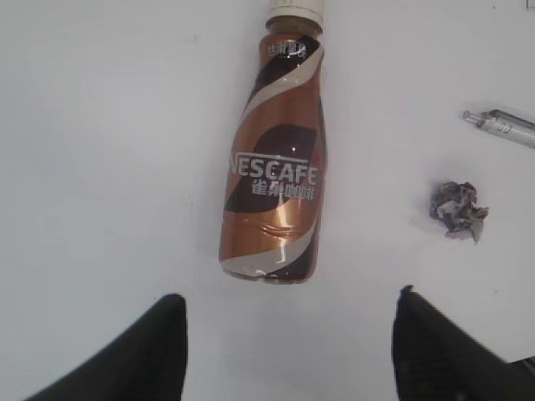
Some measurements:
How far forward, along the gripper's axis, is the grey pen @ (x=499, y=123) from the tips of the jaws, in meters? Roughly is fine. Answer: 0.20 m.
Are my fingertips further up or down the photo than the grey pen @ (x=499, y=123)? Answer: Down.
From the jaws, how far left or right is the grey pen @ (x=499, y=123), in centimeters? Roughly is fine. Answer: 14 cm right.
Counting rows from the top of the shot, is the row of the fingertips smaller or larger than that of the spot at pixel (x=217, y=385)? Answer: Smaller.
